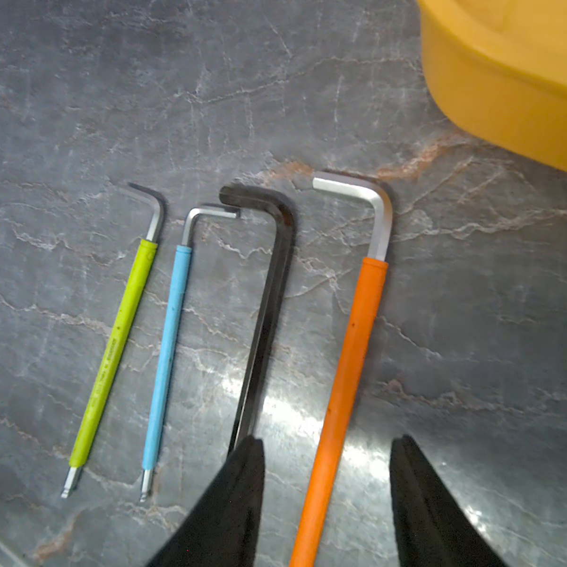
In the approach direction, what's the distance between the fingertips and the orange hex key at (335,184)?
Options: 6.1 inches | 3.3 inches
3.3 inches
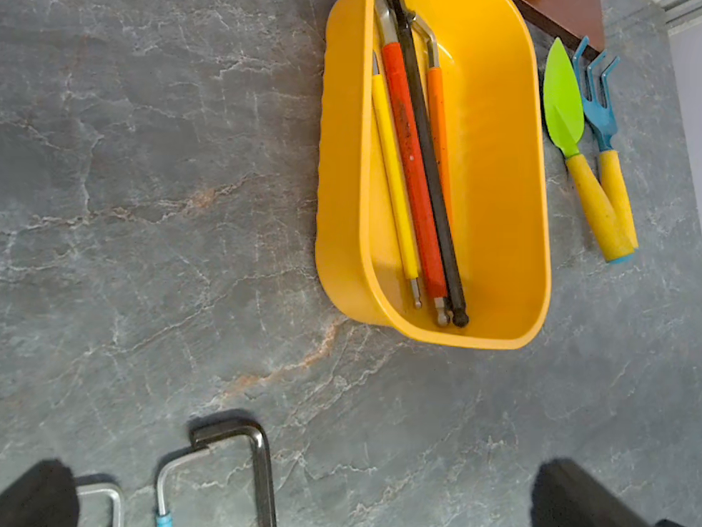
In the approach direction, what's the distance between the fingertips and the yellow storage box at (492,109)?
Options: 4.0 inches | 12.0 inches | 7.0 inches
12.0 inches
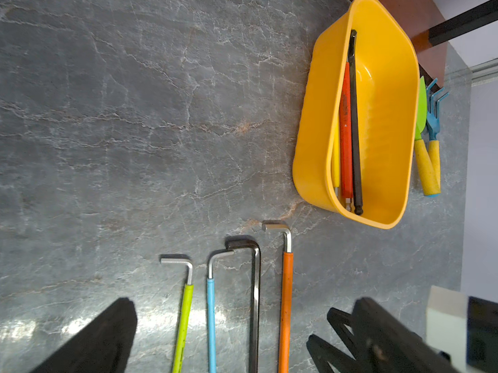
In the approach direction, what's the distance between the fingertips and the yellow storage box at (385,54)?
Options: 91.1 inches | 12.0 inches | 23.6 inches | 46.3 inches
12.0 inches
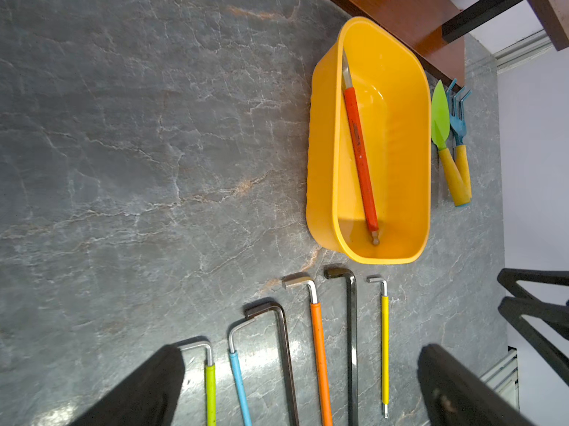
In the approach direction, what's the distance between the fingertips and the yellow storage box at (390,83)?
Options: 92.1 inches | 47.3 inches | 24.3 inches | 12.5 inches
12.5 inches
